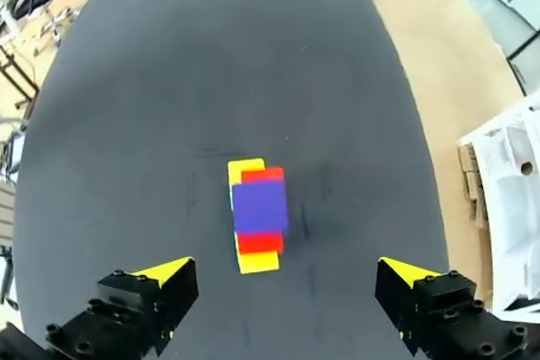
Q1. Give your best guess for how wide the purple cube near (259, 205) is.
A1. 36 mm

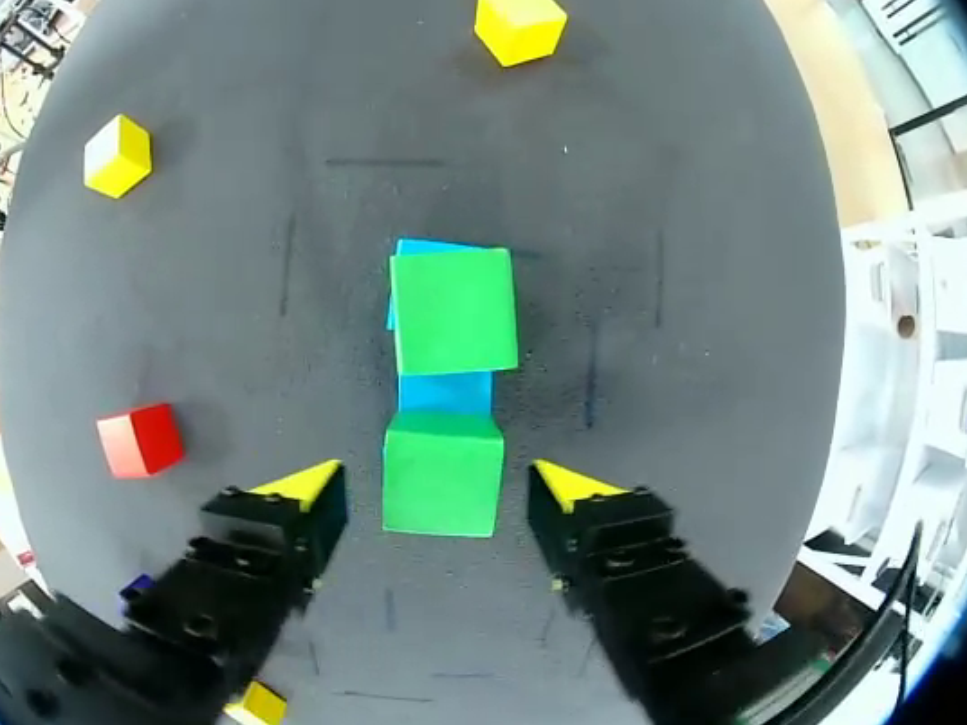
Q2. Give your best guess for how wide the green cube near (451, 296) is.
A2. 29 mm

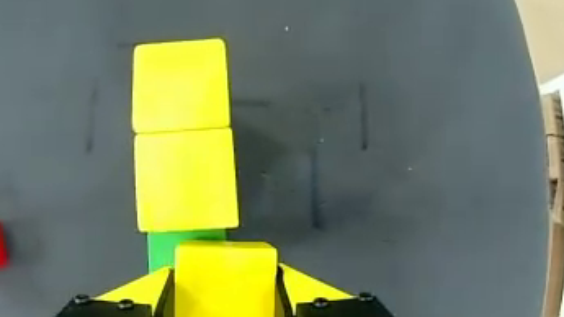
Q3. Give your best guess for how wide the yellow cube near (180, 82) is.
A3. 30 mm

